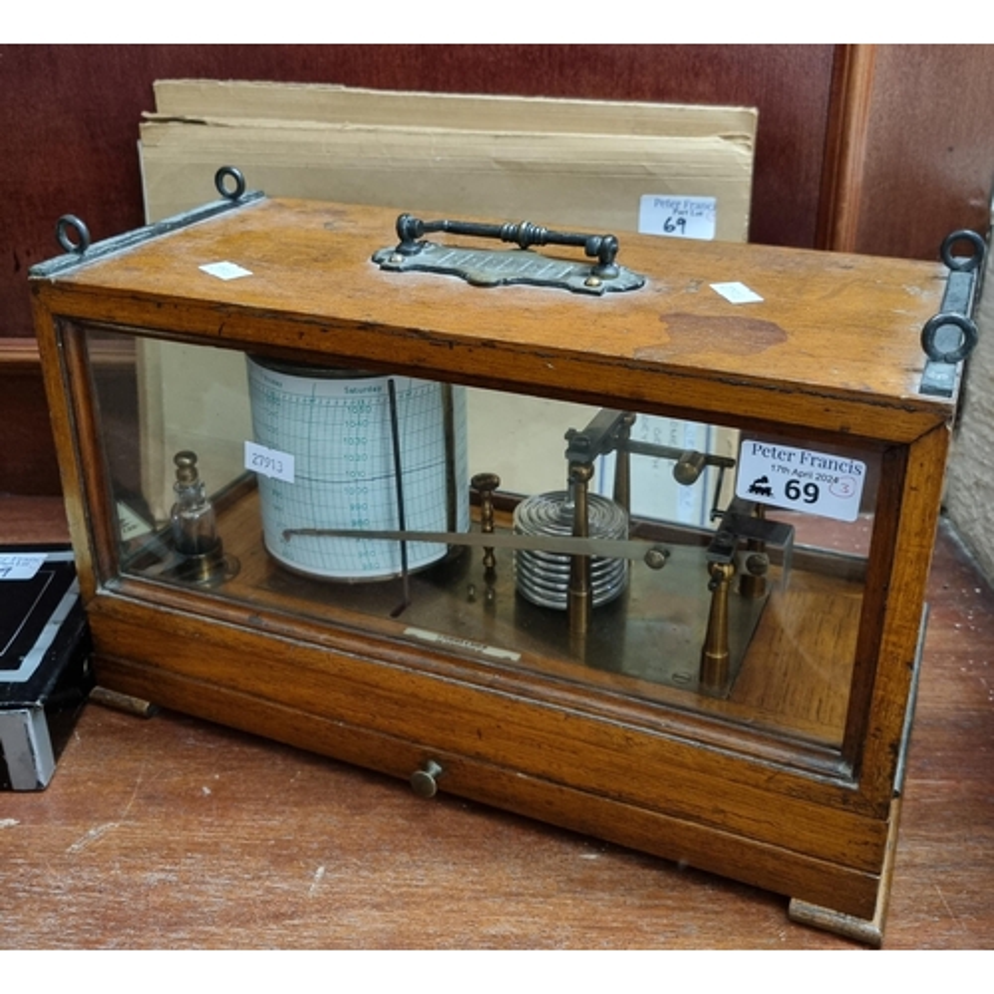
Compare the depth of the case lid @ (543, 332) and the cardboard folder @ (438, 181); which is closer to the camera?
the case lid
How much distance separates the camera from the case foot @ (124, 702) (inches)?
roughly 30.5 in
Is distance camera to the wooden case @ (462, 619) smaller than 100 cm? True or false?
true
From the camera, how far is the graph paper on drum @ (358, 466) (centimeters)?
roughly 72.4 cm
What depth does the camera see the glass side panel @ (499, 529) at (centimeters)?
roughly 73.0 cm
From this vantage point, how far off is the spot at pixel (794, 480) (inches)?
roughly 24.5 in
